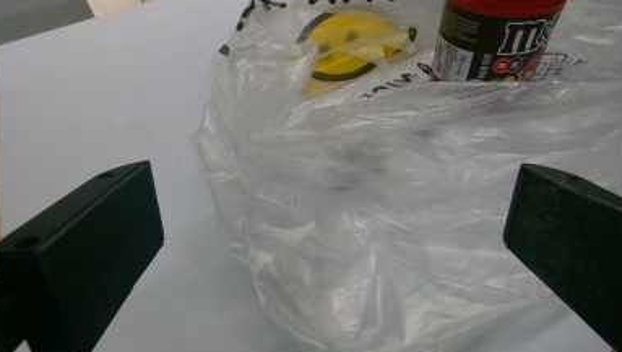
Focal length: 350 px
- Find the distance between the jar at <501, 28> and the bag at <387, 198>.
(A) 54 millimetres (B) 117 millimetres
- B
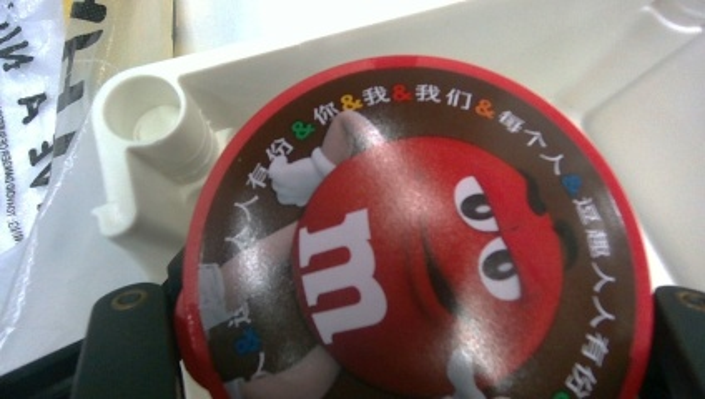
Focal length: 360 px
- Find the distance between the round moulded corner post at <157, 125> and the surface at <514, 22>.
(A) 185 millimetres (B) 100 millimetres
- B
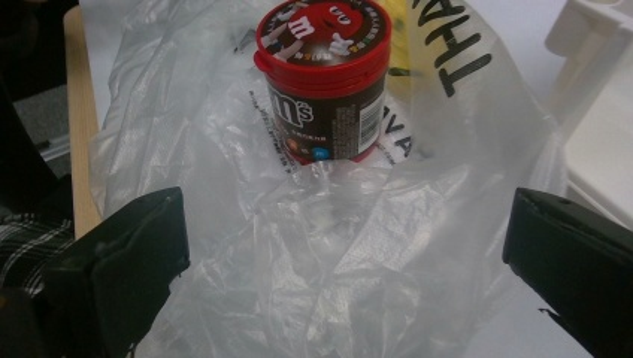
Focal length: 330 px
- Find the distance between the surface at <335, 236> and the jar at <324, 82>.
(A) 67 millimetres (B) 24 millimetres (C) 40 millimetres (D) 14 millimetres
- A
